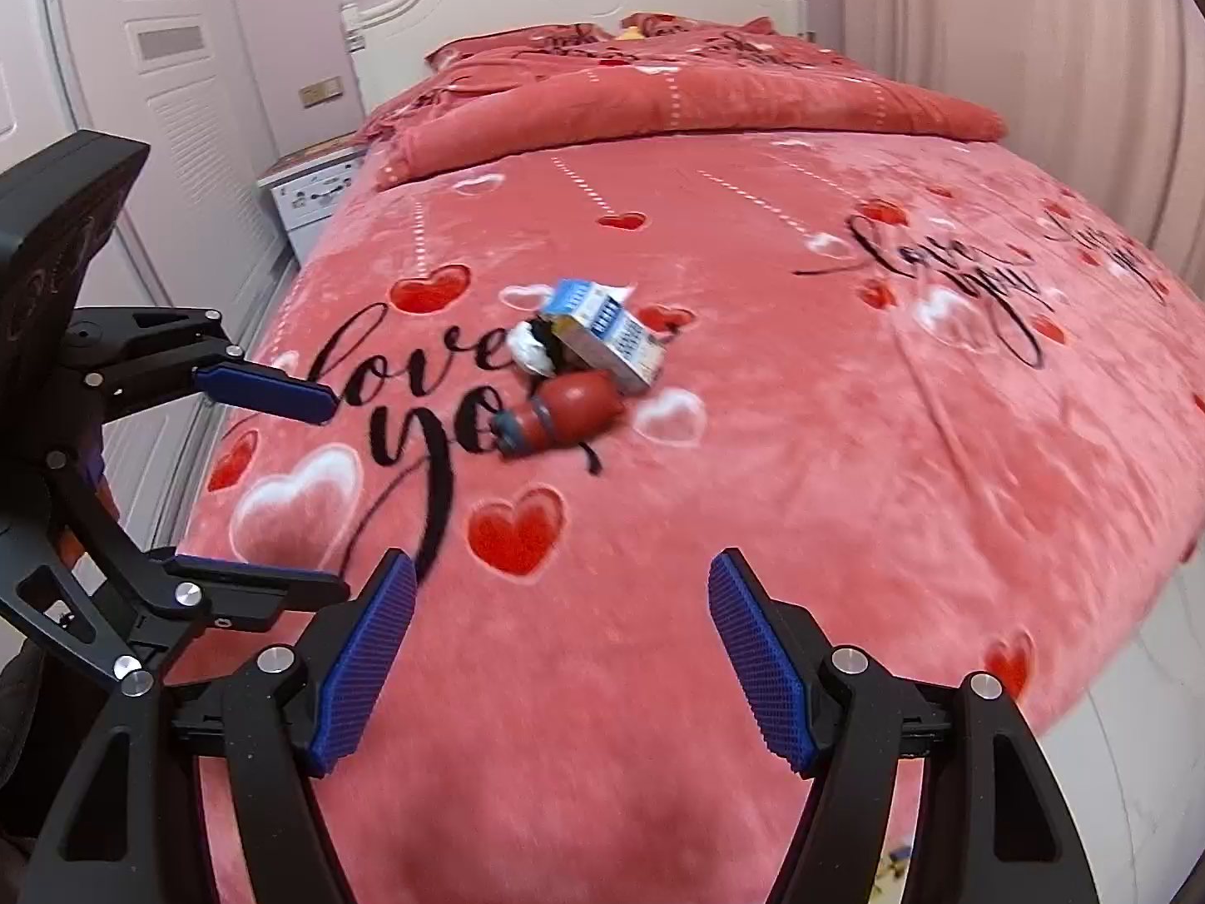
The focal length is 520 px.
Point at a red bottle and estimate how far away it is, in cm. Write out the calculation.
Location: (568, 409)
Endpoints: (498, 439), (616, 388)
Span in pixels = √((616 − 498)² + (439 − 388)²) = 129 px
True span ≈ 7.9 cm
Depth = focal length × true span ÷ span in pixels = 520 × 7.9 ÷ 129 = 31.8 cm
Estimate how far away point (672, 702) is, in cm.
20.0
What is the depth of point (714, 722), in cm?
19.2
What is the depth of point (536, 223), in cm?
57.0
